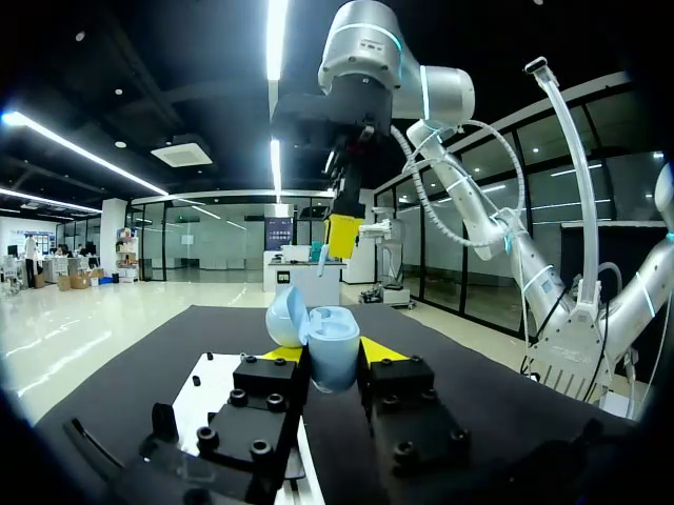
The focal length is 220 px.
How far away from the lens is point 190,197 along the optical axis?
4.602 meters

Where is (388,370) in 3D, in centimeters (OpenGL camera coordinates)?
(1.9, -4.5, -7.7)

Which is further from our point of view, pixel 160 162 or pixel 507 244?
pixel 160 162

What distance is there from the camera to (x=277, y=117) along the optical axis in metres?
0.167

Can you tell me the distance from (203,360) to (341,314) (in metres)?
0.317

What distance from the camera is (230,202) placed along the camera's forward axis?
194.09 inches

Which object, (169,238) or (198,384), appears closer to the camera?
(198,384)

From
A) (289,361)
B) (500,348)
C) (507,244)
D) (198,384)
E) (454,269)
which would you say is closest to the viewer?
(289,361)

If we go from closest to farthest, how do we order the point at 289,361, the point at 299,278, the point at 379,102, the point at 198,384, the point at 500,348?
the point at 289,361 < the point at 379,102 < the point at 198,384 < the point at 500,348 < the point at 299,278

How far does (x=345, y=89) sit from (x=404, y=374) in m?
0.228

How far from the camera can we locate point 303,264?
8.447 feet

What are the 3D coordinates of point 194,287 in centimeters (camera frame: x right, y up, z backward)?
(-309.5, -66.7, -394.3)

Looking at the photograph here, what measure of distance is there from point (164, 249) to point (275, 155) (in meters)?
3.814

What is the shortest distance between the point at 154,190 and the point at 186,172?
5.008 feet

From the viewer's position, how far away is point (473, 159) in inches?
94.92

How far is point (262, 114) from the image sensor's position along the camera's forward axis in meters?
2.612

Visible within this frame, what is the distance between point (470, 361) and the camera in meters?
0.306

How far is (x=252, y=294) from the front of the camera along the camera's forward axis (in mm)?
3739

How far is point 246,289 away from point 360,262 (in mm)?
2385

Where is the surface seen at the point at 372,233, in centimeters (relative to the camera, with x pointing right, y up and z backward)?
(48.7, 35.5, -334.7)

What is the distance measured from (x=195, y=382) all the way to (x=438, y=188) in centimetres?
372.6

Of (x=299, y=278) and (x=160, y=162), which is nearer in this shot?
(x=299, y=278)

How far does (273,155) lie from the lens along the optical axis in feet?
11.352
